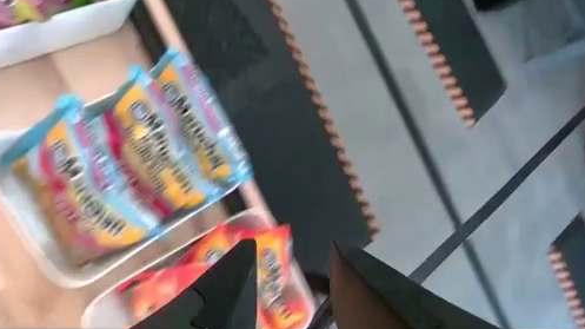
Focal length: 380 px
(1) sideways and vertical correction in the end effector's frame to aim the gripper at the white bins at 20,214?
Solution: Left 216mm / down 76mm
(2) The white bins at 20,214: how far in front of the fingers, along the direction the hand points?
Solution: Approx. 200mm
